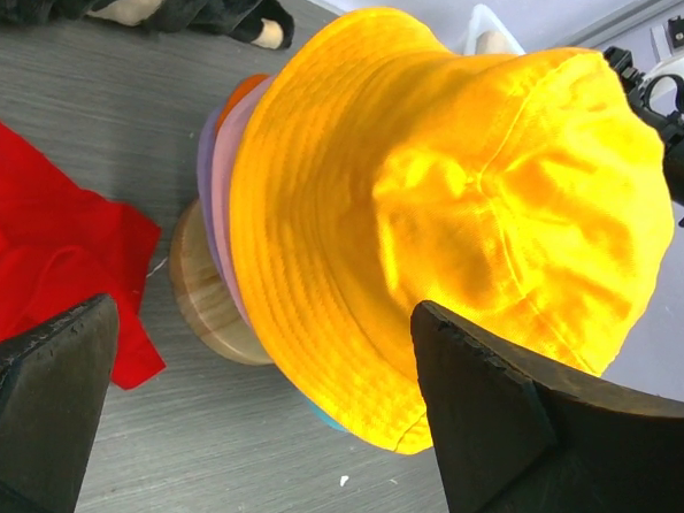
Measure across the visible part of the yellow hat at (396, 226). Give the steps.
True span ≈ 19.2 cm
Edges: (237, 295), (643, 122)
Span in pixels = √((643 - 237)² + (295 - 122)²) = 441 px
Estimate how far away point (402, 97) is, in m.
0.215
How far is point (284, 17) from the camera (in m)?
0.504
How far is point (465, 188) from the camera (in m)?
0.190
